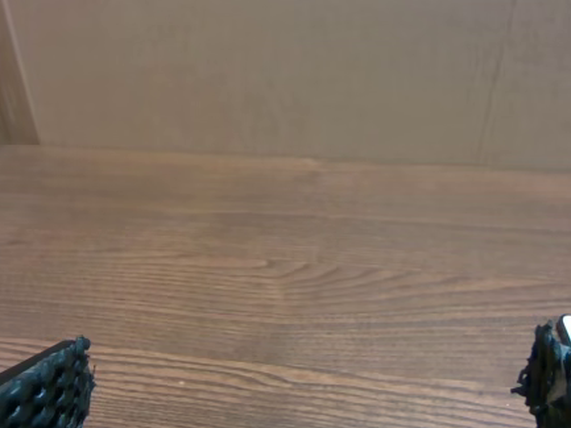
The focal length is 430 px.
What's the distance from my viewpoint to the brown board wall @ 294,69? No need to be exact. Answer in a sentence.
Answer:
The depth is 57cm.
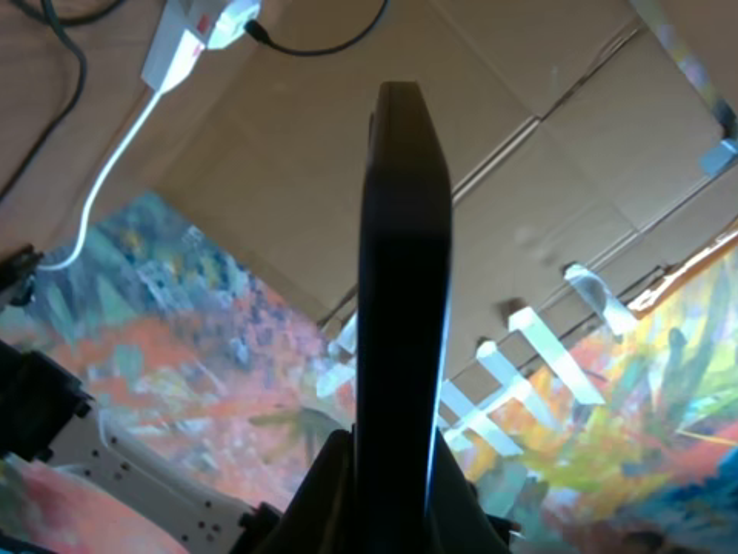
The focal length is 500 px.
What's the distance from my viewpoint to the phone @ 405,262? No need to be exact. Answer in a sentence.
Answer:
The depth is 6cm.
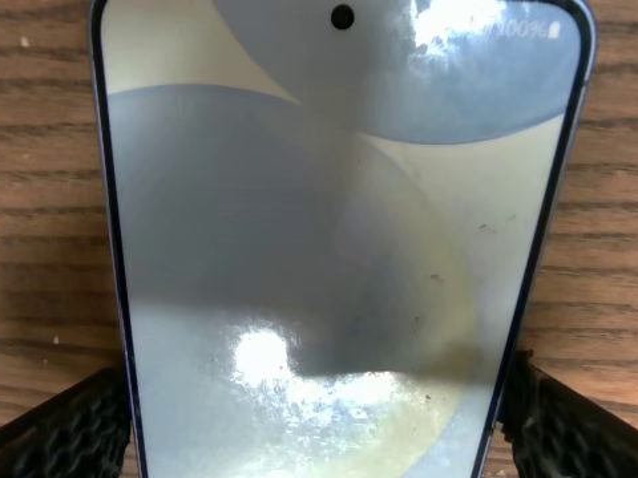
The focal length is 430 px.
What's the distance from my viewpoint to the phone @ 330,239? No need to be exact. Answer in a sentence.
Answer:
The depth is 7cm.
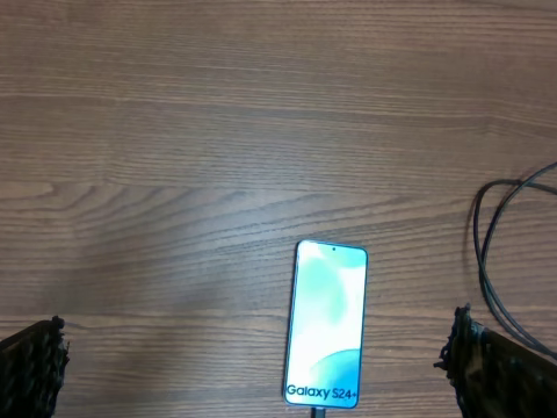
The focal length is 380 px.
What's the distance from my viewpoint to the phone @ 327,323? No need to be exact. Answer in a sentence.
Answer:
The depth is 38cm.
